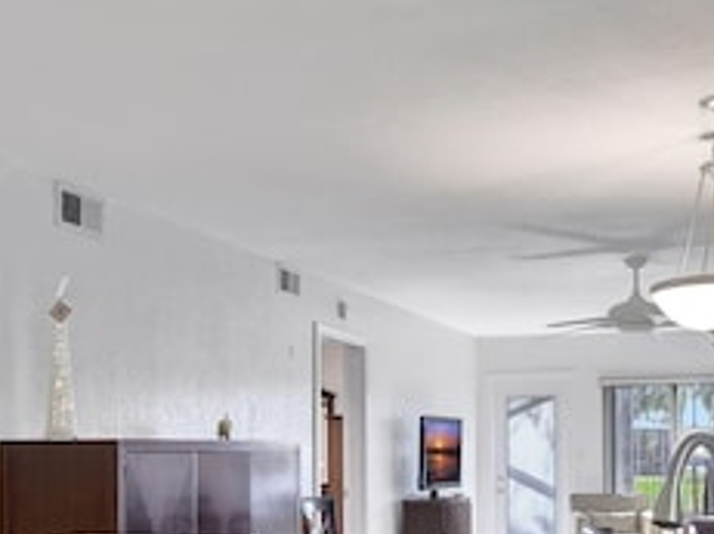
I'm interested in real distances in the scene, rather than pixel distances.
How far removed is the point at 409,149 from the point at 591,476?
6.74 meters

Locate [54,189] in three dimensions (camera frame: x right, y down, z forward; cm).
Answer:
(-124, -30, 461)

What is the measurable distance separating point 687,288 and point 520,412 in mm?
6475

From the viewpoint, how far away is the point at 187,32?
308 centimetres

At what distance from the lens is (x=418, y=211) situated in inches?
202

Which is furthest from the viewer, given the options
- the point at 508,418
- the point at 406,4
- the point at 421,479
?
the point at 508,418

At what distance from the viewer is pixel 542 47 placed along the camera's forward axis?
317 cm

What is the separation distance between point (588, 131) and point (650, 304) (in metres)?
1.61

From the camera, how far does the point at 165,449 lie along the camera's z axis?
13.6 ft

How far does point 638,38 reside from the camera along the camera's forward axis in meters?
3.09

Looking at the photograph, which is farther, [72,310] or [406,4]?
[72,310]

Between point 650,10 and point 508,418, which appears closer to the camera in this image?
point 650,10

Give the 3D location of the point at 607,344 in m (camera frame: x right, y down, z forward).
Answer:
(2.37, 0.74, 10.17)

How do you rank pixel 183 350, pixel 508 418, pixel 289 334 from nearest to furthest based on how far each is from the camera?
pixel 183 350
pixel 289 334
pixel 508 418

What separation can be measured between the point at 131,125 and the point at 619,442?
7.37 meters

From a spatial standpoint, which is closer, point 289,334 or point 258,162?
point 258,162

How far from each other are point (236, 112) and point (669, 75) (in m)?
1.40

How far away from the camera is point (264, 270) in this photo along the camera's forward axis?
20.3 feet

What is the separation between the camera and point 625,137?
3995mm

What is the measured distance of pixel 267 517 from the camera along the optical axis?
15.8 feet

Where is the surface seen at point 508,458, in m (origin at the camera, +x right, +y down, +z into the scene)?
(1.50, 1.89, 10.52)

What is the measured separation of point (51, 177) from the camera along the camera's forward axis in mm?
4566

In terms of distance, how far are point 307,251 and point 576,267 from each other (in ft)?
5.54
